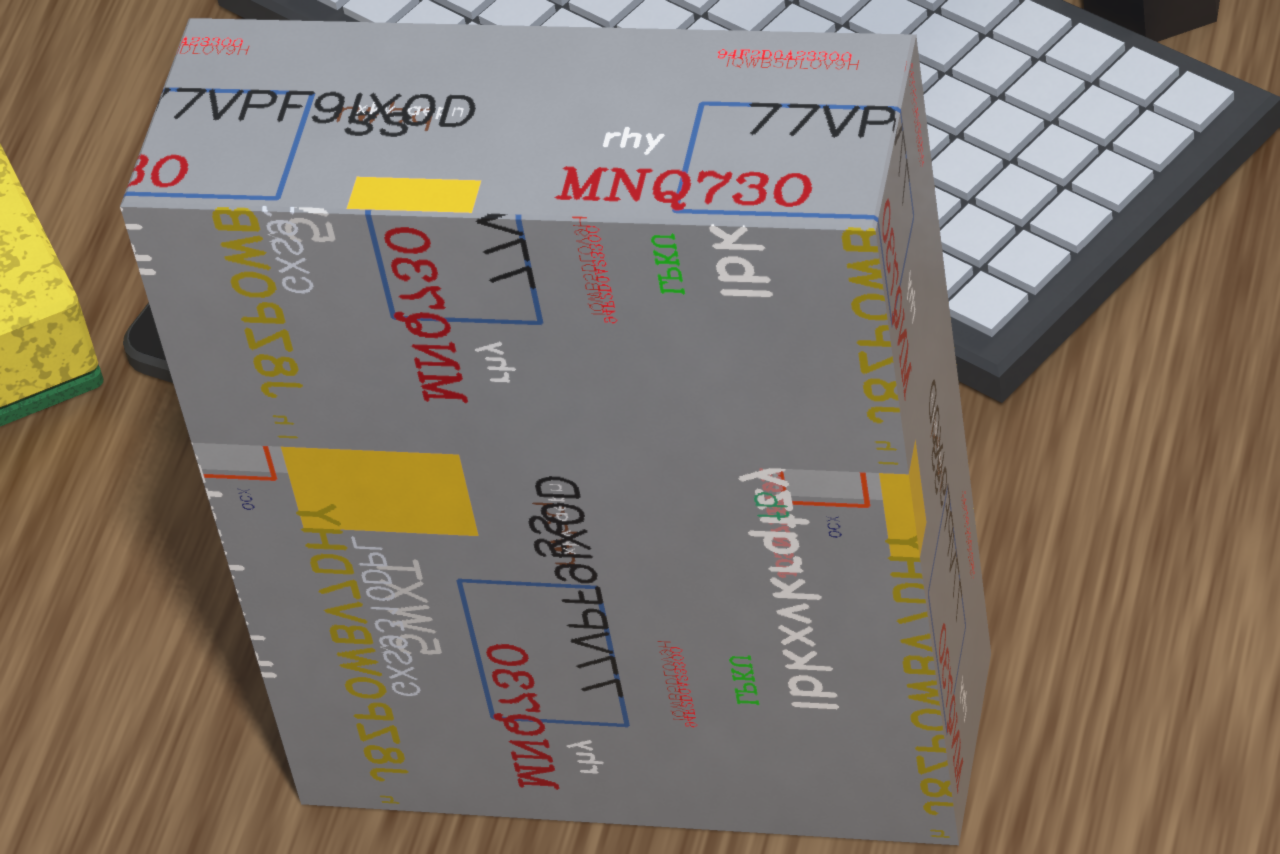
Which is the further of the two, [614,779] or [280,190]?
[614,779]

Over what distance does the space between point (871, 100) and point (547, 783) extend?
0.738 feet

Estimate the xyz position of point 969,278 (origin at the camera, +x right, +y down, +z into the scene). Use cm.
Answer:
(9.0, -4.1, 123.2)

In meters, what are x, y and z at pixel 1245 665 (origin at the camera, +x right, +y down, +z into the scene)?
(0.154, 0.061, 1.144)

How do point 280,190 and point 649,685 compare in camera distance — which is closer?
point 280,190

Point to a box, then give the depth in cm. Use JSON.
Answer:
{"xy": [578, 416], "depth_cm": 102.4}

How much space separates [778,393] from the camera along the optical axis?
1.01 m

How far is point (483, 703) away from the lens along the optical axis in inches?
43.64

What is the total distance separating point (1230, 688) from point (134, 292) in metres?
0.35

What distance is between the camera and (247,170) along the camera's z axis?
100.1 centimetres

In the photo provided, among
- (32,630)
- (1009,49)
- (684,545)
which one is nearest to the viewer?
(684,545)

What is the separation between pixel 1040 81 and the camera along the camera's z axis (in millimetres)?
1278

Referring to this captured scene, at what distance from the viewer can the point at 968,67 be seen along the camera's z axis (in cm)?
128.6

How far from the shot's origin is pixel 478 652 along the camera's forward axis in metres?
1.09

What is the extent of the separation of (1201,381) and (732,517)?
0.22 meters

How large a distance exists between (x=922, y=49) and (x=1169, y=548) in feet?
0.63

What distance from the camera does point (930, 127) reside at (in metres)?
1.27

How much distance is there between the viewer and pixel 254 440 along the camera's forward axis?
105.1 centimetres
